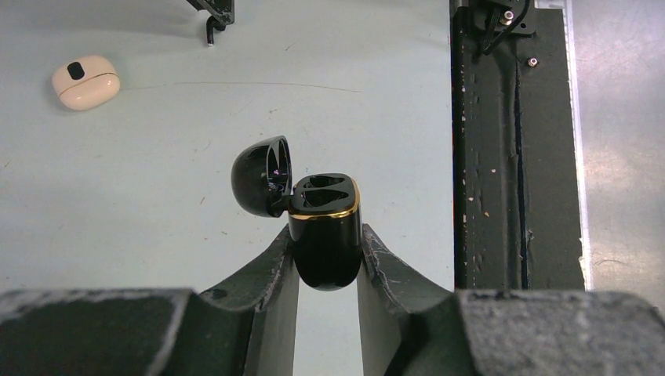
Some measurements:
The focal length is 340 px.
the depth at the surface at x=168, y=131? 32.6 cm
